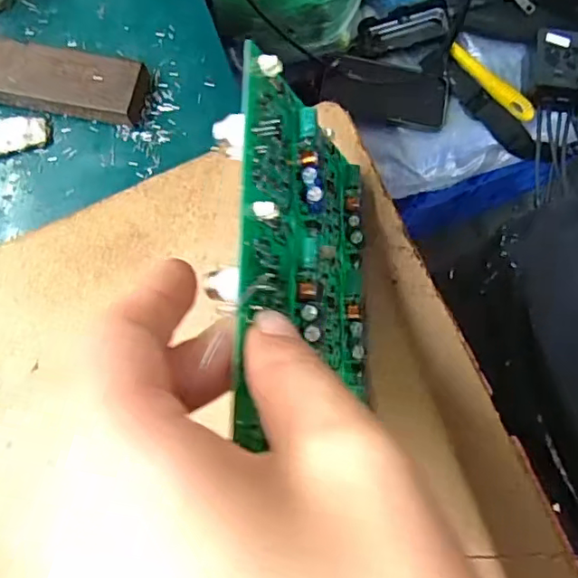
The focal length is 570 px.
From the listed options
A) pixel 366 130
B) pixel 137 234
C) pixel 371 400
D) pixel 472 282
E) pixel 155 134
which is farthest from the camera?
pixel 366 130

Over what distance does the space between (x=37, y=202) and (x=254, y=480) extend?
0.232 m

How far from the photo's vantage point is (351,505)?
9.0 centimetres

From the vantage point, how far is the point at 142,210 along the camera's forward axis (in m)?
0.254

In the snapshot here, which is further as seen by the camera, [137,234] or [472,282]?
[472,282]

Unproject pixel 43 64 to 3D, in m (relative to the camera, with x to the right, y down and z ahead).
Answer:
(-0.119, -0.110, 0.269)

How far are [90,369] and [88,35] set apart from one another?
0.177m

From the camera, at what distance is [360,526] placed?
8.8cm

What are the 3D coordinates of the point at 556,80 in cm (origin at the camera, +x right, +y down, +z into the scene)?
(30.1, -23.7, 60.9)

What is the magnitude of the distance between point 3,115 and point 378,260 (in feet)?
0.665

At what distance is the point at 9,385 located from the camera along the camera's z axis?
0.242 m

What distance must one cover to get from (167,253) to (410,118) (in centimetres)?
47.9

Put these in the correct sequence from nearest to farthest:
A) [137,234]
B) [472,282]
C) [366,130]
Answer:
[137,234] → [472,282] → [366,130]

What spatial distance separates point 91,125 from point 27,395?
0.433 ft

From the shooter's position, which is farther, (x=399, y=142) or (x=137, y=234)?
(x=399, y=142)

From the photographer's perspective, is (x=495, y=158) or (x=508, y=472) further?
(x=495, y=158)

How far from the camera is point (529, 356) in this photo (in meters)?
0.431

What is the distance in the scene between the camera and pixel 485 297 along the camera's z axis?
1.478 feet

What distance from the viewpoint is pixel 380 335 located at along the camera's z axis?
0.775 feet

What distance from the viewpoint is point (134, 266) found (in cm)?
25.0

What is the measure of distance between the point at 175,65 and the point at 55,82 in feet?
0.192

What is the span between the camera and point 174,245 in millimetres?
251

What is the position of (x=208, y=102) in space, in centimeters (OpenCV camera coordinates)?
(-4.1, -9.6, 28.0)
